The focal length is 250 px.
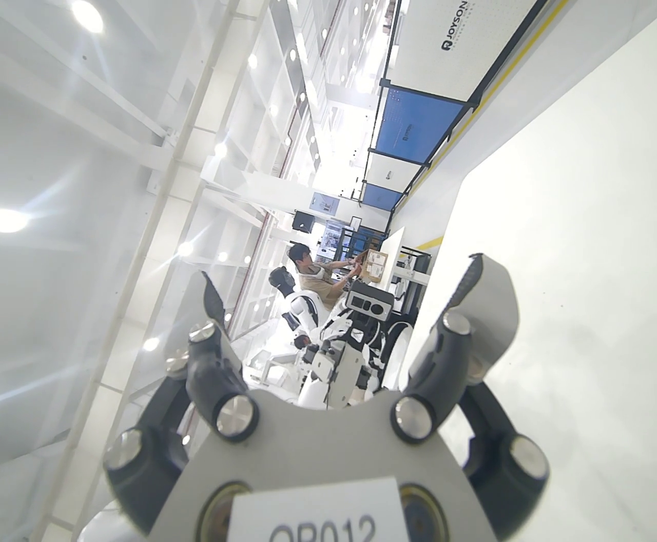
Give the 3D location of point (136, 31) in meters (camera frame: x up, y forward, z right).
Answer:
(2.789, 2.779, -2.416)

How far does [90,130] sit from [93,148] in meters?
0.18

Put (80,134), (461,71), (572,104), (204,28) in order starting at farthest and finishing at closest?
(204,28), (80,134), (461,71), (572,104)

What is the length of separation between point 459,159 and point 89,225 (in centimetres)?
443.1

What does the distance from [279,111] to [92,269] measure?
4769mm

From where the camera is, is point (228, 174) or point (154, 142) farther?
point (228, 174)

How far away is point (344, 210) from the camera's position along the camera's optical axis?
470.8 centimetres

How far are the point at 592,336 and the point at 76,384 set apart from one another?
4.99m

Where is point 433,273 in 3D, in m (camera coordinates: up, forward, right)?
(-0.037, 0.599, 0.261)

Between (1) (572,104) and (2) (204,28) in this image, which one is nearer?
(1) (572,104)

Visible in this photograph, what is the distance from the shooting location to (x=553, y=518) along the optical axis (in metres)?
0.19

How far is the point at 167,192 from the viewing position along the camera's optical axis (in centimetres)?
338.6

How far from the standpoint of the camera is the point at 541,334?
0.836 feet

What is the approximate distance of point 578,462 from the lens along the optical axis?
186 mm

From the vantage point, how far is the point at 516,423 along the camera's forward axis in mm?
251

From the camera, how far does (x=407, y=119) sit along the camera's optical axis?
9.686ft

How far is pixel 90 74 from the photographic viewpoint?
2.50 meters

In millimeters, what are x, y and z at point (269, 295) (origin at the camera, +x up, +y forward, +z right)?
(-983, 6223, -1696)

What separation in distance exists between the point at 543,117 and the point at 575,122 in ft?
0.29

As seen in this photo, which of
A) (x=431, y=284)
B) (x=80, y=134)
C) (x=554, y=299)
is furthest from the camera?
(x=80, y=134)

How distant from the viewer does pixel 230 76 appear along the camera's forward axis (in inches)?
146.16

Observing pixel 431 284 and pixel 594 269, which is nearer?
pixel 594 269

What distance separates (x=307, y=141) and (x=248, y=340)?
5.34 meters
